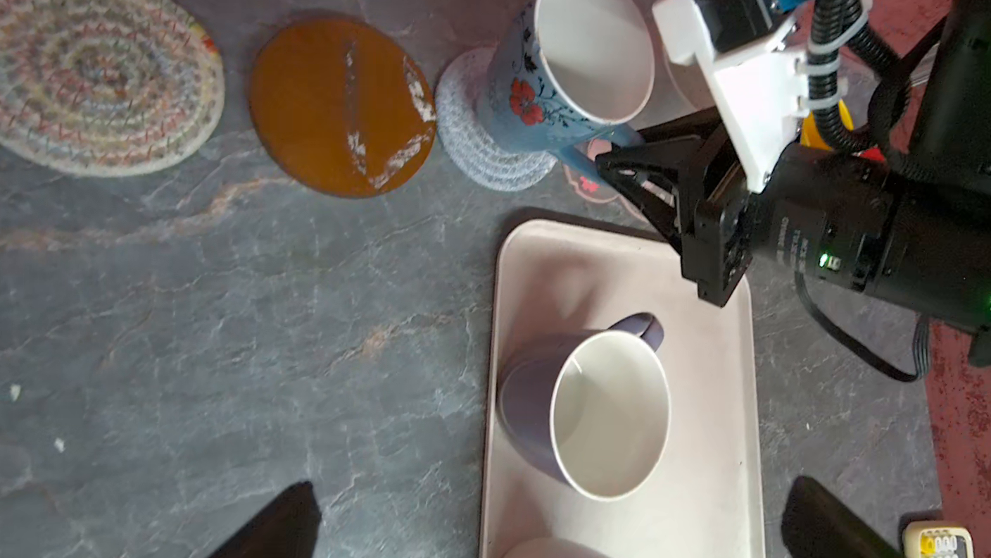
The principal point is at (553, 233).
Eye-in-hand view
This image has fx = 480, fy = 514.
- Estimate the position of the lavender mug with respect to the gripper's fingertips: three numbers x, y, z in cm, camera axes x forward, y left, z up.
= (17.5, 1.0, -3.8)
